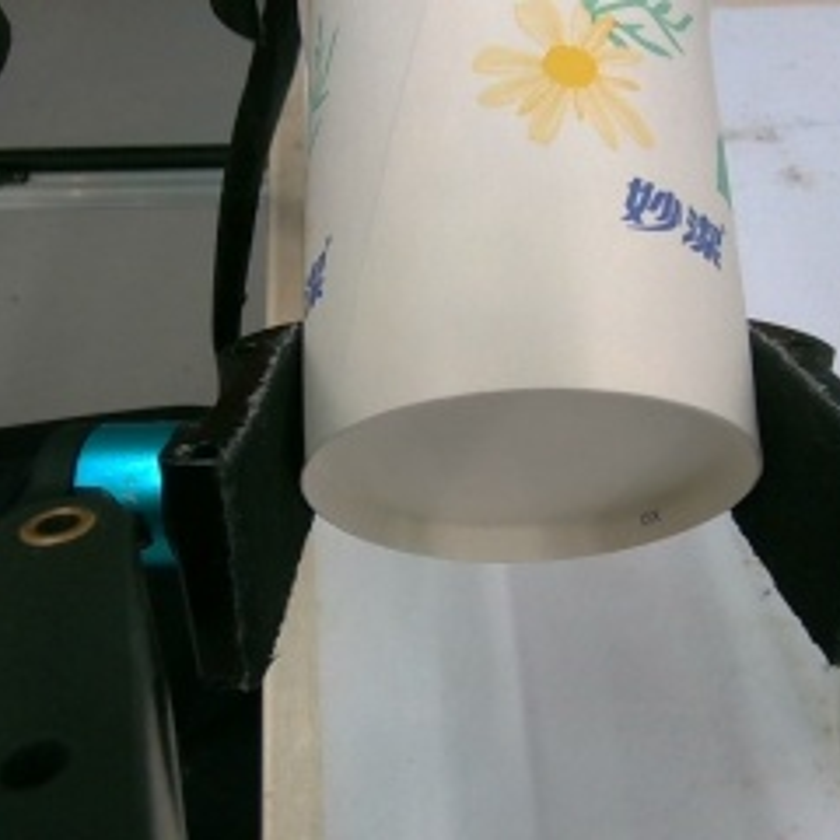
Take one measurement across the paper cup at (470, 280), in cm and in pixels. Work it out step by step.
Physical size ≈ 5.1 cm
Endpoints: (309, 280), (736, 280)
Size in the image = 736 - 309 = 427 px
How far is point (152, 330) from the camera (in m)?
1.16
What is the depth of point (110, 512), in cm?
7.2
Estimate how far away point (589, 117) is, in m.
0.08
